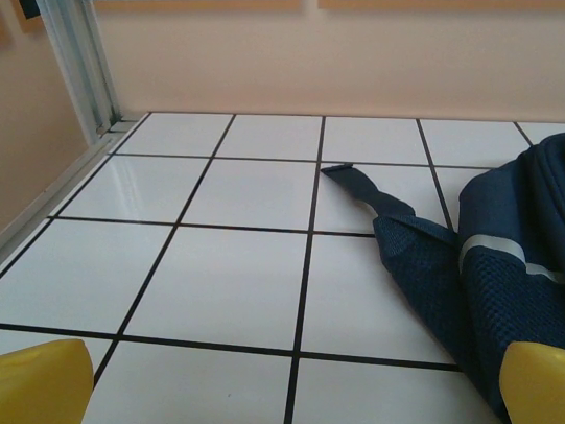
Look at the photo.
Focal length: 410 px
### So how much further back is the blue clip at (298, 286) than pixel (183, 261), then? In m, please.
I don't see the blue clip anywhere in the frame.

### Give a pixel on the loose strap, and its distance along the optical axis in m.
(366, 185), 0.336m

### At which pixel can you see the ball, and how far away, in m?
I can't find the ball in this picture.

